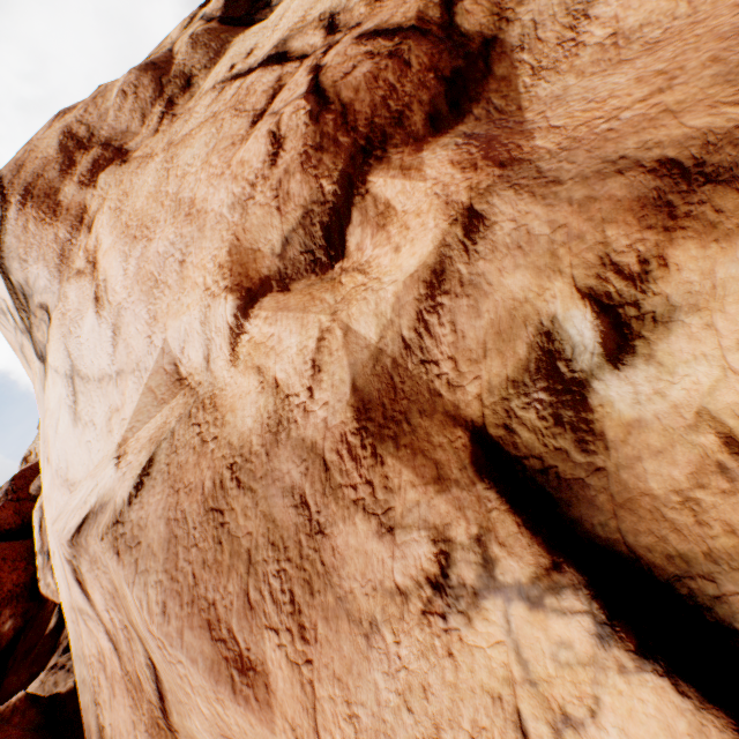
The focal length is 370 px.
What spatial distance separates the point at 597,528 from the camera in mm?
1877

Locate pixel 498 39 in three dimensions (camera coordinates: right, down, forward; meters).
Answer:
(1.20, -3.06, 3.43)

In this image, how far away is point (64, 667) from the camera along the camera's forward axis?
6523mm

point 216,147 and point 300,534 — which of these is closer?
point 300,534

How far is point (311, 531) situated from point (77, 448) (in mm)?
4918

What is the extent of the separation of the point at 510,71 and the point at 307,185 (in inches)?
82.1

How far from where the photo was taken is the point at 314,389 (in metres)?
2.77

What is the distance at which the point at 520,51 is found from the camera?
3330mm

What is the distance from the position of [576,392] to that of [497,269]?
33.9 inches

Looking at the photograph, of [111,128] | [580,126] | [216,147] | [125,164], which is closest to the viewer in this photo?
[580,126]

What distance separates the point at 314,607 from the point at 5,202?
371 inches

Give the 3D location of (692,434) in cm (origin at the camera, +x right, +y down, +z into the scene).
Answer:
(162, 33, 186)

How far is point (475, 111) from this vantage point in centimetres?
323

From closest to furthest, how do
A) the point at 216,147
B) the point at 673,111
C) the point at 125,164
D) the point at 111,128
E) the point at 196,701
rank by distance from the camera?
the point at 673,111 < the point at 196,701 < the point at 216,147 < the point at 125,164 < the point at 111,128

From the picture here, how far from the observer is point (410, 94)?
131 inches

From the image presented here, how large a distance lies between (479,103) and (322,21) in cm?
322

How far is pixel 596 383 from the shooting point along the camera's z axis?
6.93 feet

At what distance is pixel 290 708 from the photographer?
2352 mm

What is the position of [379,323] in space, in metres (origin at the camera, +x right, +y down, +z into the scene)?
(0.07, -0.32, 2.63)

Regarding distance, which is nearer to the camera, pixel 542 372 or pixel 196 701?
pixel 542 372

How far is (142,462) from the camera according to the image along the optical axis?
346 cm

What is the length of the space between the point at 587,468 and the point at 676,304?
1.00m

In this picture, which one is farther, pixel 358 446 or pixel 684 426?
pixel 358 446
